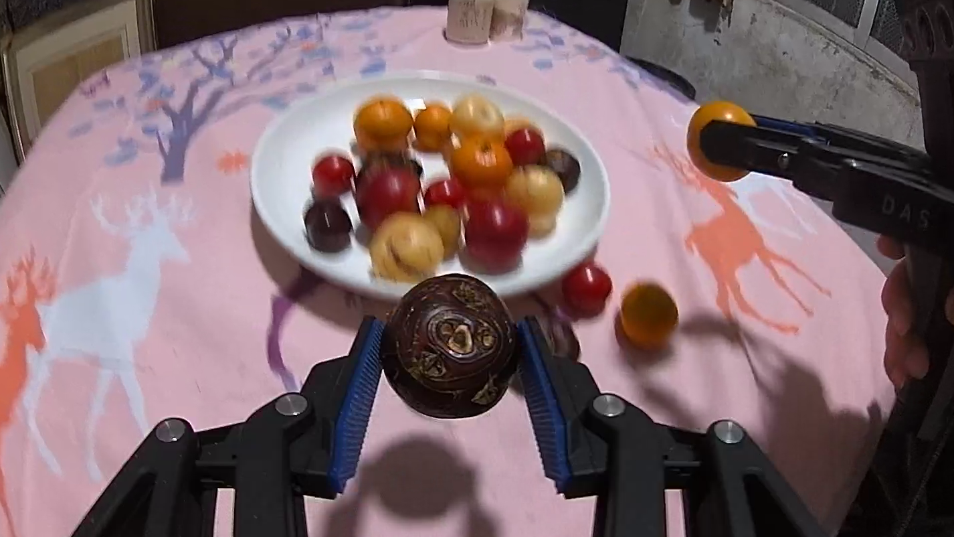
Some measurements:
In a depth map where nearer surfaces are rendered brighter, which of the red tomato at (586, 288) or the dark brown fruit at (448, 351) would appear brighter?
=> the dark brown fruit
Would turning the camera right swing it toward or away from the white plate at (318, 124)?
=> away from
